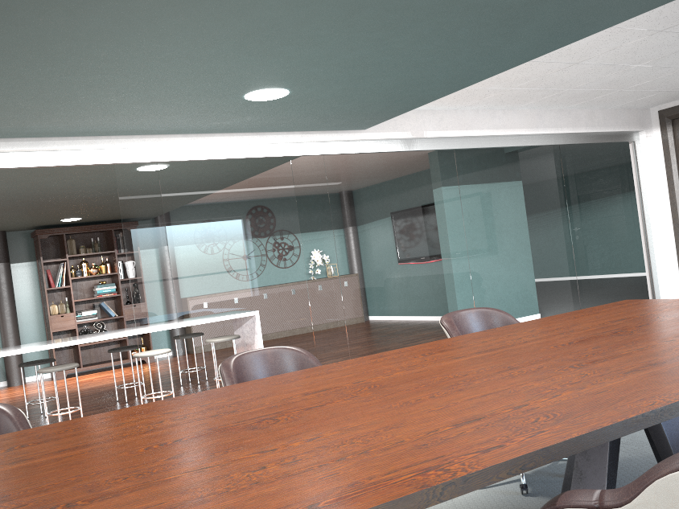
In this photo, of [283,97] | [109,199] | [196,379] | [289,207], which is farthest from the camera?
[109,199]

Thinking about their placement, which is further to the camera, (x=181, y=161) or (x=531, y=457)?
(x=181, y=161)

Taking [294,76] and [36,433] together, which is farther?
[294,76]

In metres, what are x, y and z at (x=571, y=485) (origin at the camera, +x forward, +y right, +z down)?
(2.32, 0.76, 0.75)

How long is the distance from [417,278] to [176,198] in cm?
204

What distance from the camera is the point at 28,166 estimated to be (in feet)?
14.1

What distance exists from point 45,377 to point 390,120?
6593mm

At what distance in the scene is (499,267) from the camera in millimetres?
6173

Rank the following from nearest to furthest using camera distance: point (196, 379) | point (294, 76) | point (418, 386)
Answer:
1. point (418, 386)
2. point (294, 76)
3. point (196, 379)

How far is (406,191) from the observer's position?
573 centimetres

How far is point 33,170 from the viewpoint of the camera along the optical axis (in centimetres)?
528

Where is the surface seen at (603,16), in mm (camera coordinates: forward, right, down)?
(3295, 1217, -1096)

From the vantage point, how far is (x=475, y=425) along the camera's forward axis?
4.76 ft

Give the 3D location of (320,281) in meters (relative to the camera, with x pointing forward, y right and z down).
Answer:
(5.27, -0.14, 0.20)

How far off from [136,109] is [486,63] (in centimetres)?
192

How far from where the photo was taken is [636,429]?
137 cm

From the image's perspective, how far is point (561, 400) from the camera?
1.58 m

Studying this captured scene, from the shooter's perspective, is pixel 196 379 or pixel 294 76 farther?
pixel 196 379

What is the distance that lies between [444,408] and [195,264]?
339 cm

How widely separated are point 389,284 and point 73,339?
9.04 ft

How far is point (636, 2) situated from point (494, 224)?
314 centimetres

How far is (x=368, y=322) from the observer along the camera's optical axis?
545cm

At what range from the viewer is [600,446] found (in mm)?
2257
